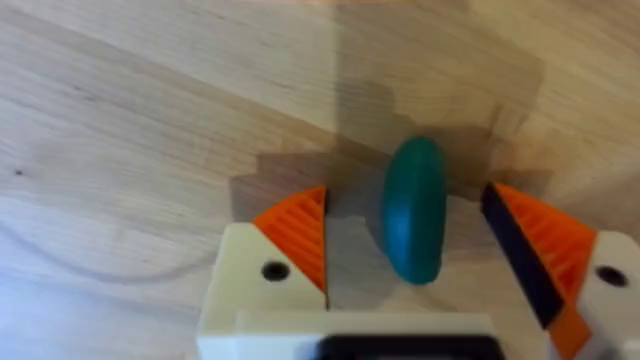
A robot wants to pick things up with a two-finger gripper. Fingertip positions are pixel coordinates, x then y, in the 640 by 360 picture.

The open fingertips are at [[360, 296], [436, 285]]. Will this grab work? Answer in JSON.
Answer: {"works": false, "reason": "misses"}

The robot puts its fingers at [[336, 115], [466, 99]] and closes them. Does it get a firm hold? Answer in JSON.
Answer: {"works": false, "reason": "misses"}

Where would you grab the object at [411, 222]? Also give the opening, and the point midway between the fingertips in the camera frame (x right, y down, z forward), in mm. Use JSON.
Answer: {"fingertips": [[355, 209], [446, 201]], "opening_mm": 49, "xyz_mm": [45, 11, 193]}

